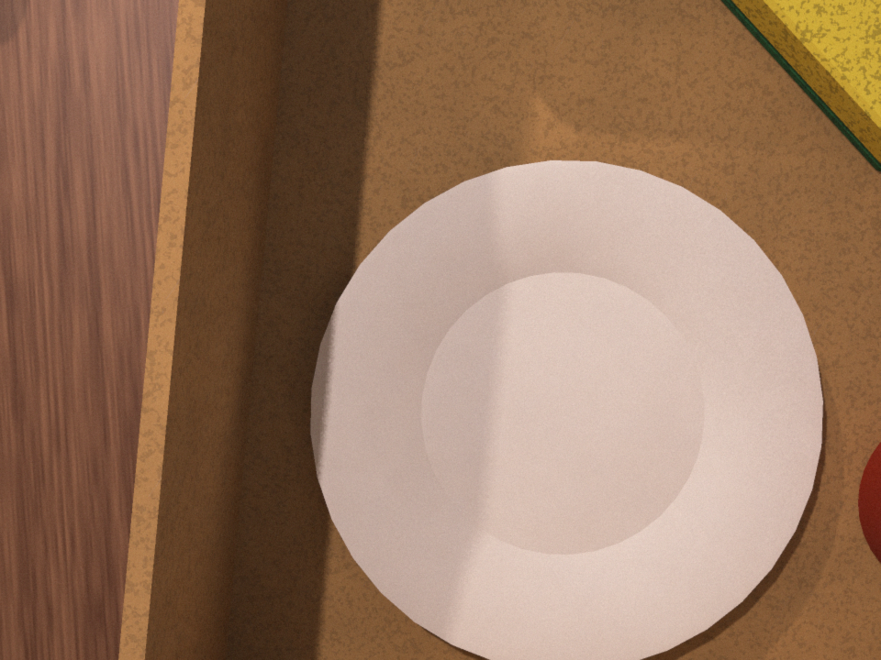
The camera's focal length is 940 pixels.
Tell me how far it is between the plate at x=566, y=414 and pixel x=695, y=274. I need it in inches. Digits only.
2.9
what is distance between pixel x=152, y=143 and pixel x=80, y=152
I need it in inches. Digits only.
1.2
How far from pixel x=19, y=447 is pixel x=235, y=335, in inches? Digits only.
4.5
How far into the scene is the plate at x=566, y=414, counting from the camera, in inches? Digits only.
14.7
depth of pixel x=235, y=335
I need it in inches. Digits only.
13.3
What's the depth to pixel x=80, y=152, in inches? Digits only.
14.9
